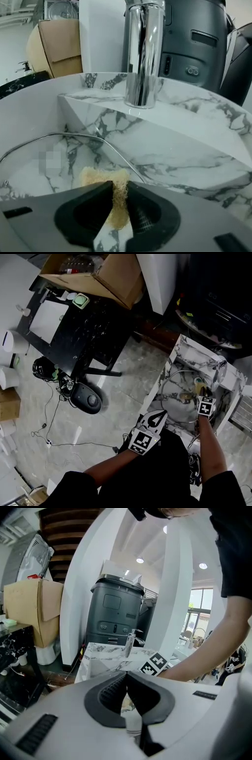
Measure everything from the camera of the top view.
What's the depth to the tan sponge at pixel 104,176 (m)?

Around 0.102 metres.

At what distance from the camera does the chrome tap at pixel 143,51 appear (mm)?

Around 95 millimetres.

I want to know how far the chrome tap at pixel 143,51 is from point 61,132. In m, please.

Around 0.273 metres.

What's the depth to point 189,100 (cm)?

Around 13.6 centimetres.

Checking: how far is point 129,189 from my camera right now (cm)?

Around 8.6 centimetres.

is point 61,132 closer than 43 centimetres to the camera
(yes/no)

Yes.

